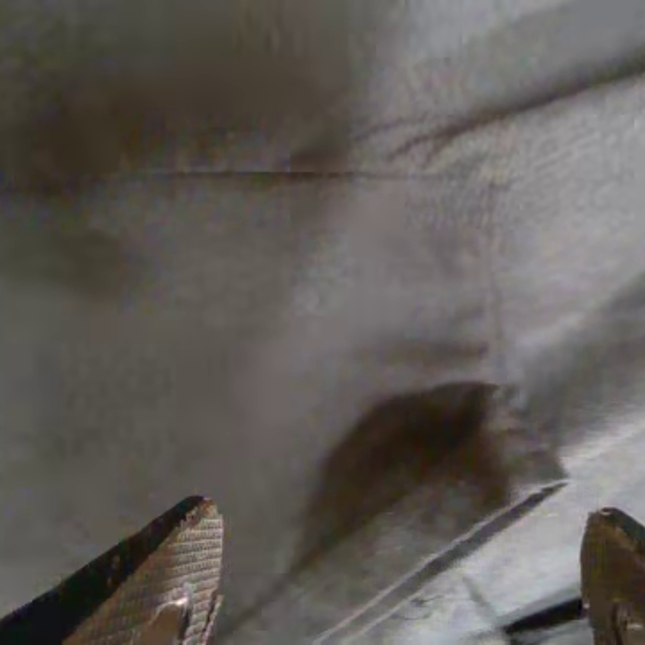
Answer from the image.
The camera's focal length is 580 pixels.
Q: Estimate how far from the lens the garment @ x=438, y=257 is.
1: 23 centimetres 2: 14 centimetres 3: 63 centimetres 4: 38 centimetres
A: 2
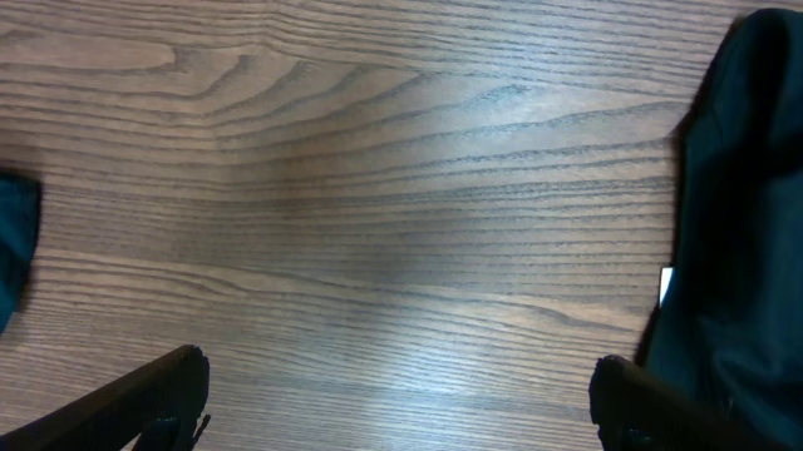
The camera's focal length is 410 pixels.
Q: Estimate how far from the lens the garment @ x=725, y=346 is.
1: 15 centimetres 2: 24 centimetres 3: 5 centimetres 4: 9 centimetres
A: 2
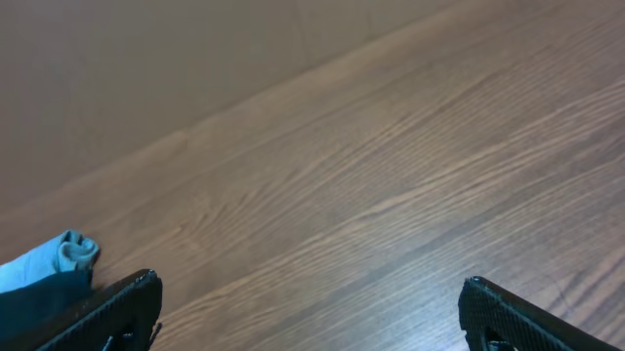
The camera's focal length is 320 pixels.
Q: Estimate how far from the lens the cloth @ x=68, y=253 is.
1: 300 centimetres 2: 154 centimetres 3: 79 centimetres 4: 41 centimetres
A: 4
